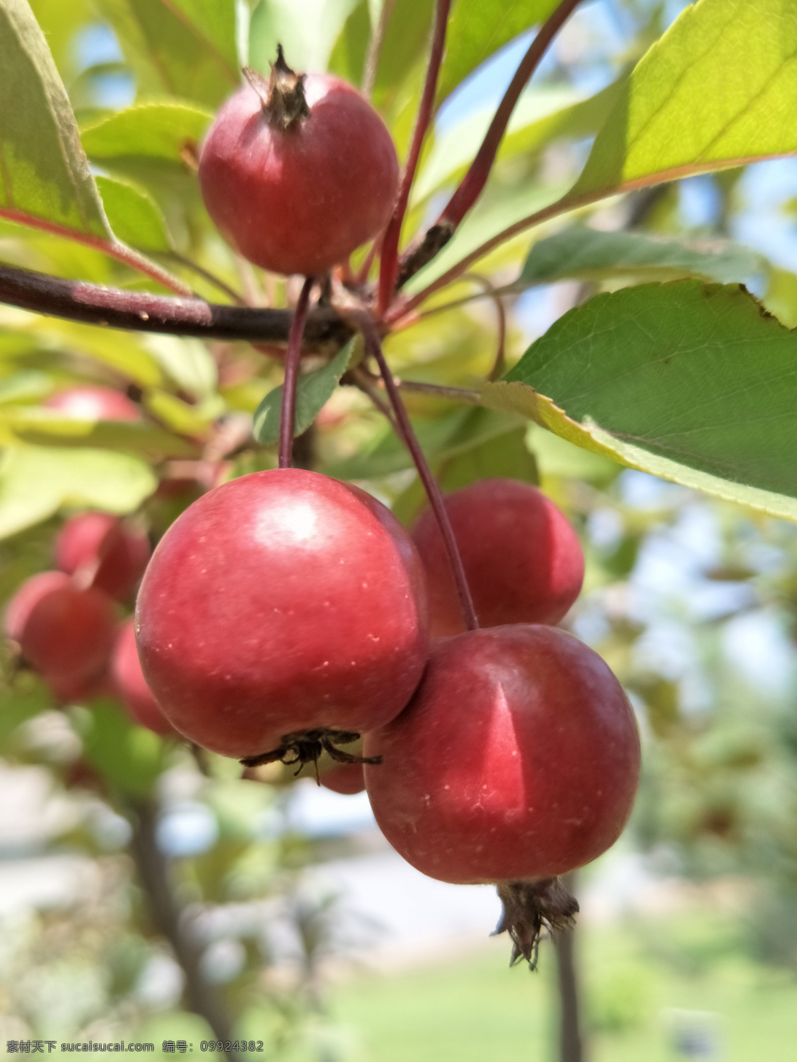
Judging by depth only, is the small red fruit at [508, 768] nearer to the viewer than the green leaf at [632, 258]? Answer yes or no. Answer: Yes
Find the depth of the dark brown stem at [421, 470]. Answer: 138 mm
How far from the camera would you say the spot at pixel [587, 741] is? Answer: 123 mm
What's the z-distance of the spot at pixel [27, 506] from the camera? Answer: 189 mm
